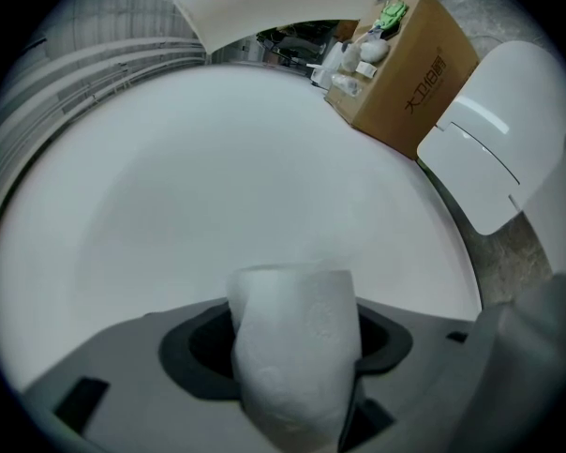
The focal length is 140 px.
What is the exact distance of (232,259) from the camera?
159mm

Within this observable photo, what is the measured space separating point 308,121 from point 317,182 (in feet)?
1.114

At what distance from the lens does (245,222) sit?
0.611 feet

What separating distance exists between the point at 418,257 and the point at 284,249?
325mm

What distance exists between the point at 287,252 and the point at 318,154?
0.882ft

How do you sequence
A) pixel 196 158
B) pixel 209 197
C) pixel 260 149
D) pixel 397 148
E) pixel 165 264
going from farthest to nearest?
pixel 397 148 > pixel 260 149 > pixel 196 158 > pixel 209 197 > pixel 165 264

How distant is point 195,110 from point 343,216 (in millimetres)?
522

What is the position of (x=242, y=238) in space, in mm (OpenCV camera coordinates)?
(-51, 15, 174)

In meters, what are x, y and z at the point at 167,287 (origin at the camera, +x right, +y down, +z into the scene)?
(-0.129, 0.067, 0.125)

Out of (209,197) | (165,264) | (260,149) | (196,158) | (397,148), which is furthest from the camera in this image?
(397,148)

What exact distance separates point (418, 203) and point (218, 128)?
0.676 metres

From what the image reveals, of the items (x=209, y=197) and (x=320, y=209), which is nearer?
(x=209, y=197)

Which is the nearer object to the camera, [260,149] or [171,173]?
[171,173]

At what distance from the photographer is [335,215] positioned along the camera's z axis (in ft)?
0.766

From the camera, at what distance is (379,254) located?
0.219 metres

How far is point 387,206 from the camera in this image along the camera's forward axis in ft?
0.981

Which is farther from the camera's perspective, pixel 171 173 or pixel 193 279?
pixel 171 173

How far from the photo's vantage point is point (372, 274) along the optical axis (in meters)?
0.196

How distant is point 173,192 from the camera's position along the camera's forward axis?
0.181 meters

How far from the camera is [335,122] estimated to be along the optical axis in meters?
0.526

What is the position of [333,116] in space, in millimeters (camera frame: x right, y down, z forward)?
(245, -552, 577)

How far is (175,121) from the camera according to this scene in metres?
0.281

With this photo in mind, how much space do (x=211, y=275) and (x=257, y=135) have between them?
12.40 inches
